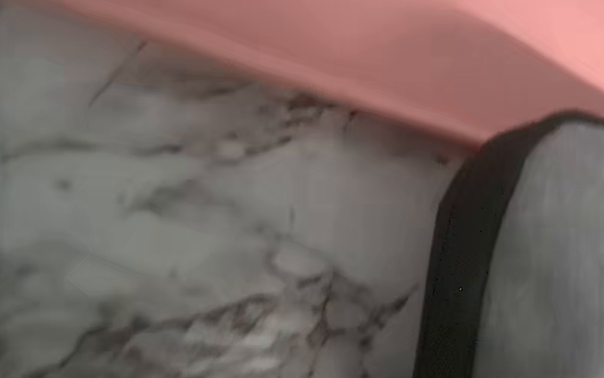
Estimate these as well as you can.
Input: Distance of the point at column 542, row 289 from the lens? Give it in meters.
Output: ~0.099 m
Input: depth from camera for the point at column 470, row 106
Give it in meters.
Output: ~0.146 m
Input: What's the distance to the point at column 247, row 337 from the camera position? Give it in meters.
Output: ~0.128 m
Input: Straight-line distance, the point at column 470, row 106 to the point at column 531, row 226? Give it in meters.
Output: ~0.057 m
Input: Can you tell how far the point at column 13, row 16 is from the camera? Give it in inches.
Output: ~4.6 in
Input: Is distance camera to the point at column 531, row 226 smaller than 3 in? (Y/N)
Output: N
